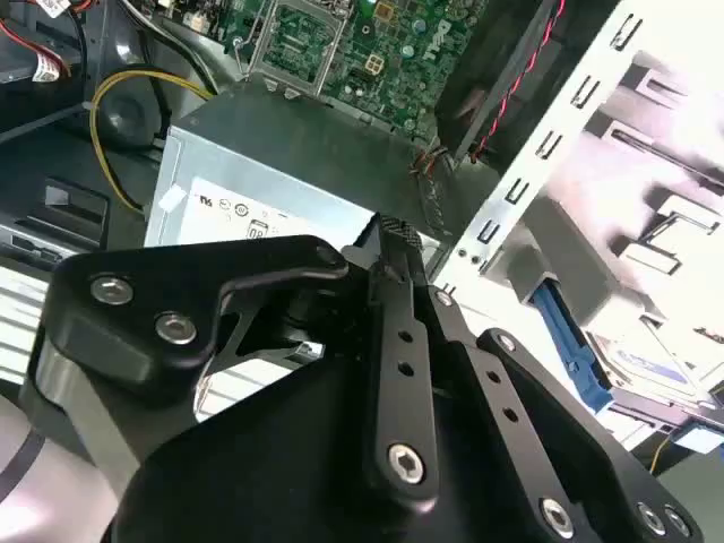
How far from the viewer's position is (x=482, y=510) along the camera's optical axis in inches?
2.73

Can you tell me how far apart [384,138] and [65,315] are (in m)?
0.278

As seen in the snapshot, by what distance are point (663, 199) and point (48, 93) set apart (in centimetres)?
44.6

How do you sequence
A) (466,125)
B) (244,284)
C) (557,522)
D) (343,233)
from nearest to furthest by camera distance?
1. (557,522)
2. (244,284)
3. (466,125)
4. (343,233)

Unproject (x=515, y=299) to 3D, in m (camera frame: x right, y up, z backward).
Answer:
(0.149, -0.029, -0.429)

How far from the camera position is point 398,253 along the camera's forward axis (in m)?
0.139

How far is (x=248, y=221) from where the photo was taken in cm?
21.8

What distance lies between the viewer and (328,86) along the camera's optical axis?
314 millimetres

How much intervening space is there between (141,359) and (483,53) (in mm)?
221

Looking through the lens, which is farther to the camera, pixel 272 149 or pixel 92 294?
pixel 272 149

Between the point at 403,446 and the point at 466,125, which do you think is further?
the point at 466,125

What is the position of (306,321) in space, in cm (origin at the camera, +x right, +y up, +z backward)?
(-1.3, -1.3, -10.9)

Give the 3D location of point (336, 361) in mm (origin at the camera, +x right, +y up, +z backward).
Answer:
(-5, -19, -91)

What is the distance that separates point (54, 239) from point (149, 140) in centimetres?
15.6

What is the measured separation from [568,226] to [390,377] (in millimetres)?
292

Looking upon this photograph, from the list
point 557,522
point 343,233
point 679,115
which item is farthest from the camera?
point 679,115

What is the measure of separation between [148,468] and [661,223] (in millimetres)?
420

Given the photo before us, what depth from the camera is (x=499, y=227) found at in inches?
7.82

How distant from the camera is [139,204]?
310 millimetres

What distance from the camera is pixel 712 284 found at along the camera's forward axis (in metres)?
0.413

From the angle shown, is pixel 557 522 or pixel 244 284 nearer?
pixel 557 522

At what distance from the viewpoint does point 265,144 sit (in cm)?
22.2

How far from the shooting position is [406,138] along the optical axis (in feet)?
1.094
